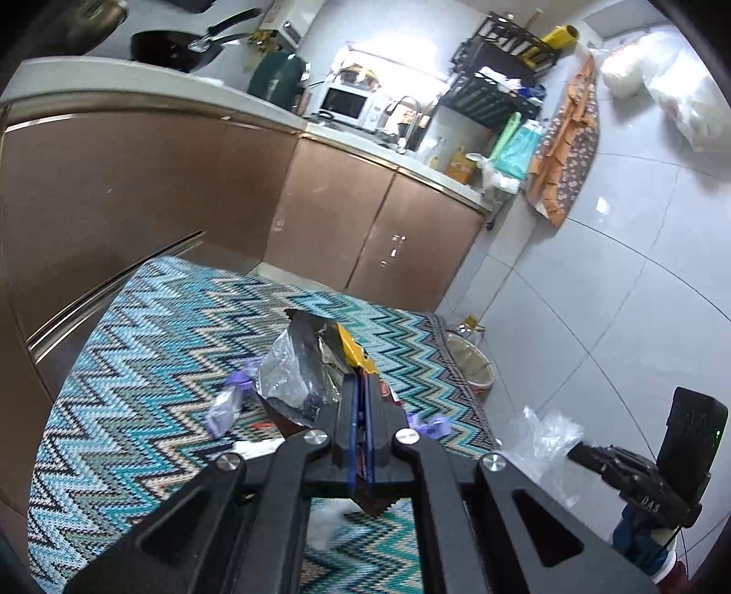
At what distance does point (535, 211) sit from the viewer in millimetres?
928

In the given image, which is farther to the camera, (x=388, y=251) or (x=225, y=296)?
(x=388, y=251)

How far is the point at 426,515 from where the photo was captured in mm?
49

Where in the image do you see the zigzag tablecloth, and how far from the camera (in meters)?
(151, 347), 0.273 meters

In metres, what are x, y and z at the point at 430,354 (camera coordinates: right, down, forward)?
(0.129, 0.087, 0.508)

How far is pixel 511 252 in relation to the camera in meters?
1.033

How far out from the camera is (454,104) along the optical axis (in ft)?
4.151

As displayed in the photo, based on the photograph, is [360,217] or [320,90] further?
[320,90]

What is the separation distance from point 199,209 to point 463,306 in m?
1.070

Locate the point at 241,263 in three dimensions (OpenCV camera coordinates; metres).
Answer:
(-0.500, -0.184, 1.080)

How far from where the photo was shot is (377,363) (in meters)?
0.433

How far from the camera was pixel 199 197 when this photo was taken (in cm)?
57.9

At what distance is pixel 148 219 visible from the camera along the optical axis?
1.388 ft

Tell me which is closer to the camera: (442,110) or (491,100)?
(491,100)

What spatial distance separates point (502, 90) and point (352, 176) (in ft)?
2.613

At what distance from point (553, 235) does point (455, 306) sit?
535mm

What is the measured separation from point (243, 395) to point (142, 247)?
42.7 cm

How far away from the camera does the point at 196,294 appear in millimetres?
384

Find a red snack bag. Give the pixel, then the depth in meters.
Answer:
(302, 370), 0.130 meters
